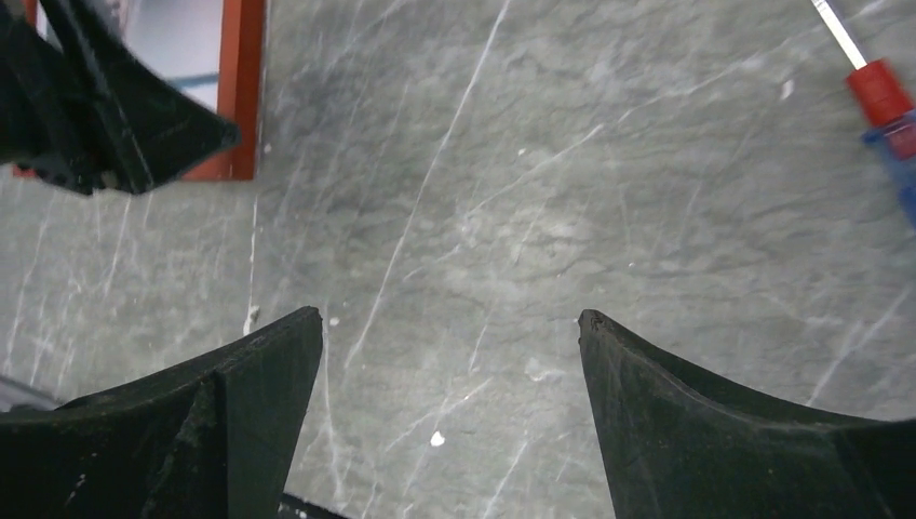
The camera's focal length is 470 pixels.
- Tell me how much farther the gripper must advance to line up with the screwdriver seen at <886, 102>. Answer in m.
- About 0.086 m.
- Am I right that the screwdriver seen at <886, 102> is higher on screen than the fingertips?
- Yes.
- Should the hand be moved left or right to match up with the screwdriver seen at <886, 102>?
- Right.
